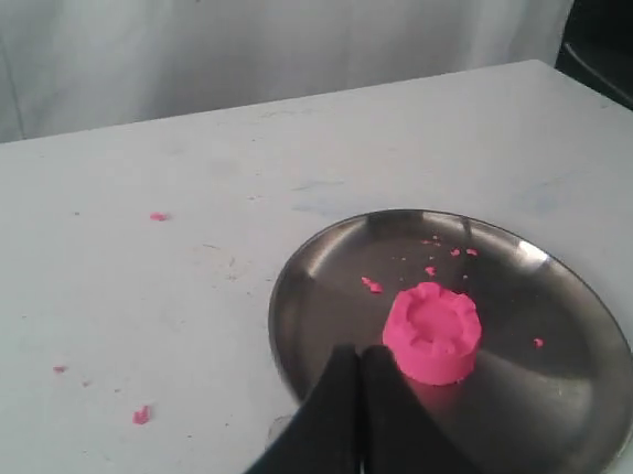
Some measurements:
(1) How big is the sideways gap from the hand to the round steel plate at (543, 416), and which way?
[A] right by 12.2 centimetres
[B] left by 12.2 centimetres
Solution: A
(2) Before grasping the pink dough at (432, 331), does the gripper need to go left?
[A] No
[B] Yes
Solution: A
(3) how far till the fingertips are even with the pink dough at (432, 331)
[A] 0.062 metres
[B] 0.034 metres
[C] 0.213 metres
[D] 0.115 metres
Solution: C
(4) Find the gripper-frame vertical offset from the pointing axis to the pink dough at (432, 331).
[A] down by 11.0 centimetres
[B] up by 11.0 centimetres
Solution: A
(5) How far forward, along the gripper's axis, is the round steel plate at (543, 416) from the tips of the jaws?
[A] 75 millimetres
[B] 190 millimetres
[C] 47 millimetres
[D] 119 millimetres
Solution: B
